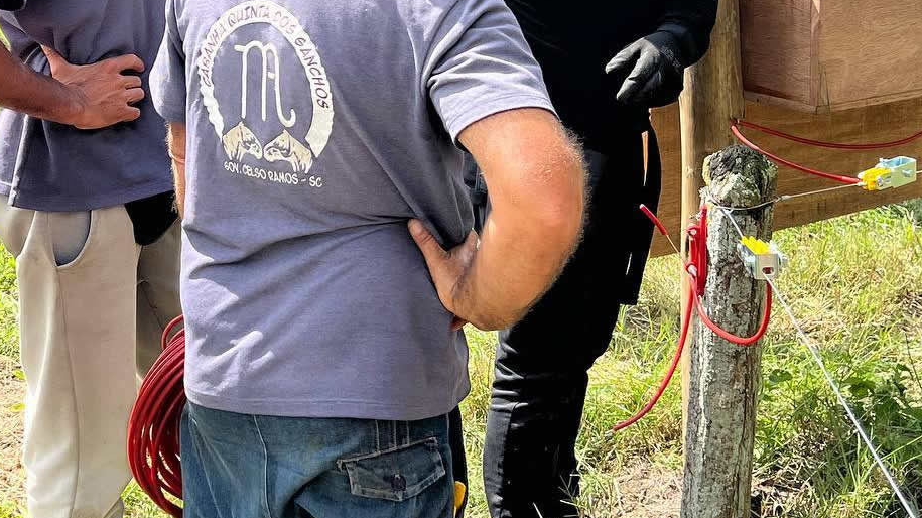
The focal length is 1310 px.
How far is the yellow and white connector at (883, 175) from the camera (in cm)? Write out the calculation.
Edges: (857, 178), (917, 167)
True size ≈ 13.4 cm
Apparent size = √((917 − 857)² + (178 − 167)²) = 61 px
Depth = focal length × true size / apparent size = 1310 × 13.4 / 61 = 287.8 cm
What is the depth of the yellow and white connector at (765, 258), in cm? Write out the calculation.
Edges: (741, 257), (785, 257)
True size ≈ 9.2 cm
Apparent size = 785 − 741 = 44 px
Depth = focal length × true size / apparent size = 1310 × 9.2 / 44 = 273.9 cm
